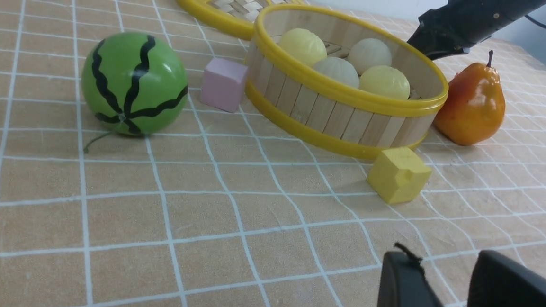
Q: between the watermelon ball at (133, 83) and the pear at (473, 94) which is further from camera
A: the pear
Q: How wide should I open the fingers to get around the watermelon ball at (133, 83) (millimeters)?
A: roughly 72 millimeters
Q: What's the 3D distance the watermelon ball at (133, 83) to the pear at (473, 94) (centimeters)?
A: roughly 36.2 centimeters
